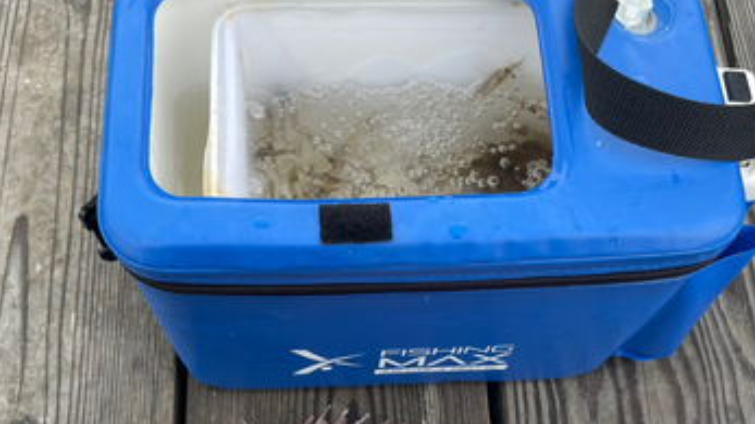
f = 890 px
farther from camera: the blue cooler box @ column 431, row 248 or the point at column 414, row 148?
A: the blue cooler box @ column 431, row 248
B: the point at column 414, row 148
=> B: the point at column 414, row 148
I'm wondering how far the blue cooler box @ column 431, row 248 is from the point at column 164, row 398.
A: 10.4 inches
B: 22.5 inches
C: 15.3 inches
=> A: 10.4 inches
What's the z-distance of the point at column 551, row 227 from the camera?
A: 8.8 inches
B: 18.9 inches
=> B: 18.9 inches
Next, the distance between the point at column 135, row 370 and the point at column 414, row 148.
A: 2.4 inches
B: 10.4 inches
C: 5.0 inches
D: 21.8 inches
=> B: 10.4 inches
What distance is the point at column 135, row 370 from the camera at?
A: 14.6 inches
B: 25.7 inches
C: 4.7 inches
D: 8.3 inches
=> B: 25.7 inches
